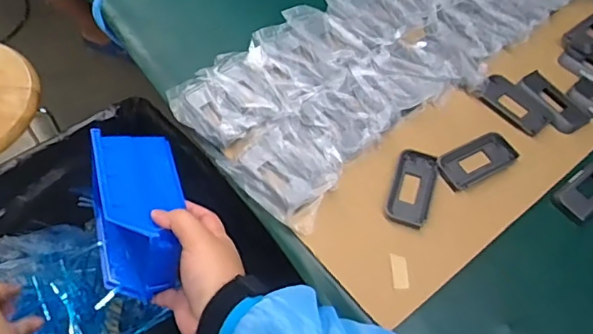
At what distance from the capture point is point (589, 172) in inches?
19.36

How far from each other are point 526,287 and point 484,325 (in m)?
0.053

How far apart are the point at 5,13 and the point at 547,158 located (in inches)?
65.79

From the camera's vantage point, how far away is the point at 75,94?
5.335 ft

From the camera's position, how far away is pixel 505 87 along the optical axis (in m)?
0.542

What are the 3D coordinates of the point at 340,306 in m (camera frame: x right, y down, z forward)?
(0.035, 0.113, 0.426)

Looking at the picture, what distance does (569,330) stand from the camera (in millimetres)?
427

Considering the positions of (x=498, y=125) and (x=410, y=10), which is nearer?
(x=498, y=125)

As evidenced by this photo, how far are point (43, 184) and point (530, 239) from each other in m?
0.575

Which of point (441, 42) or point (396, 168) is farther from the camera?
point (441, 42)

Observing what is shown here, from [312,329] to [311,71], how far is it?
27.3cm

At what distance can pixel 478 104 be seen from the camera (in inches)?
21.20

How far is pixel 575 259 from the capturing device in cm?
45.8

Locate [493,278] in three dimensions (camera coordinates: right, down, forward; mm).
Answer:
(167, 94, 445)

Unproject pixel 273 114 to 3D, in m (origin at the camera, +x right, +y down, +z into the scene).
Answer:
(-0.022, -0.051, 0.506)

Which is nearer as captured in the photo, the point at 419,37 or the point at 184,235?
the point at 184,235

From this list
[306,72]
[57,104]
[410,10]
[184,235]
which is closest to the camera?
[184,235]

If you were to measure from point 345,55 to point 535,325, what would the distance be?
310 mm

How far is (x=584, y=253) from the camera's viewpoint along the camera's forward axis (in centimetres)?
46.0

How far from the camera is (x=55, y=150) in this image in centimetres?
66.9

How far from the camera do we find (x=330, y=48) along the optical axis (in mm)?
560

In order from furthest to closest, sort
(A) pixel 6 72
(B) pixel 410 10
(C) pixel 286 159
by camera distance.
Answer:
1. (A) pixel 6 72
2. (B) pixel 410 10
3. (C) pixel 286 159

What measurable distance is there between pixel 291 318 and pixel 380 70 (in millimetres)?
281
